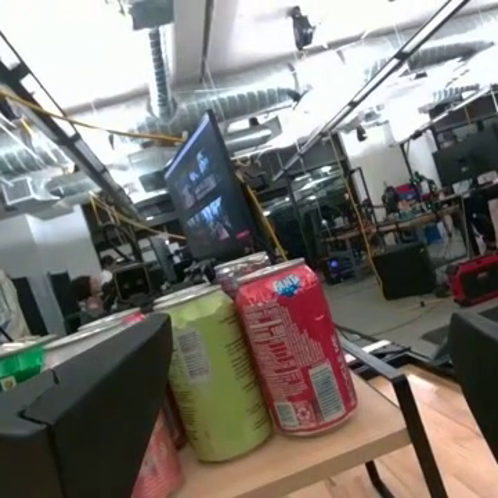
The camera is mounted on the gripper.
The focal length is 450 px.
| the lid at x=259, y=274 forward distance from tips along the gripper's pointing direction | 20 cm. |
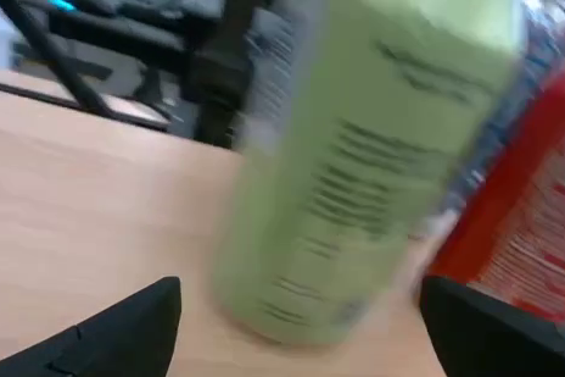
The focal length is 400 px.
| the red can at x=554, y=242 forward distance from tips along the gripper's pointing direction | 3 cm. |
